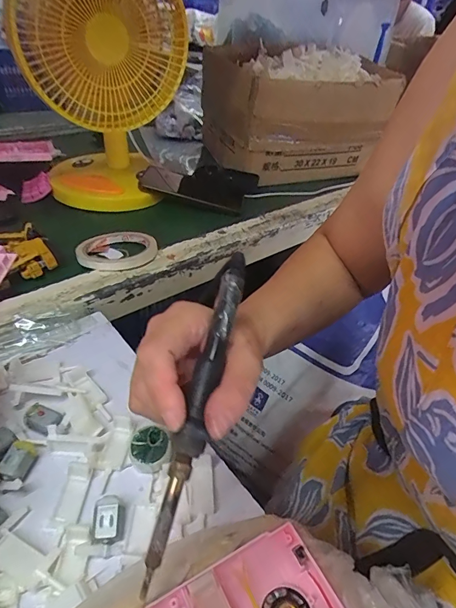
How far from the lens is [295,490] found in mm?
403

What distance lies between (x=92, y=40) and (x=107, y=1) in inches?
1.78

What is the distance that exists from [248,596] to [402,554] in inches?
5.56

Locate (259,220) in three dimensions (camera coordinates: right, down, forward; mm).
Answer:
(48, -127, 607)

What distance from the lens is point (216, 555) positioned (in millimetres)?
231

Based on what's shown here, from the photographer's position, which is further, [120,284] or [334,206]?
[334,206]

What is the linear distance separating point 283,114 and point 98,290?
1.400 feet

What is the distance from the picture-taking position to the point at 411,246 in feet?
0.793

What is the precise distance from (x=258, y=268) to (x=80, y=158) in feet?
1.254

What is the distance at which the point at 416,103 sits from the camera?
0.283 meters

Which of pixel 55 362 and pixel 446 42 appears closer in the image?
pixel 446 42

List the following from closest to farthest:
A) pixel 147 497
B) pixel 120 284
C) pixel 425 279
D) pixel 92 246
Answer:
1. pixel 425 279
2. pixel 147 497
3. pixel 120 284
4. pixel 92 246

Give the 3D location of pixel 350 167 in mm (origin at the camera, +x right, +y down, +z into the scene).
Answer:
(241, -269, 786)

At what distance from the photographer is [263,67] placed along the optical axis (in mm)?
702

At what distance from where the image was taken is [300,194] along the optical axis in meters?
0.709

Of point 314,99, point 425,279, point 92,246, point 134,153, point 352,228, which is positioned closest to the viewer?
point 425,279

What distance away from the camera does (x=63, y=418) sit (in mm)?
329

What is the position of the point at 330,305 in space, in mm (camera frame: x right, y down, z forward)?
(101, 1, 396)

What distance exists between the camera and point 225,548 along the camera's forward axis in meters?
0.234

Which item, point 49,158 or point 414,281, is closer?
point 414,281

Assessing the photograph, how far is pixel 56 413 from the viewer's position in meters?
0.329

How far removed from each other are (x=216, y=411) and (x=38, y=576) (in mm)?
153

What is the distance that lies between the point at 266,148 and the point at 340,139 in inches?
5.92
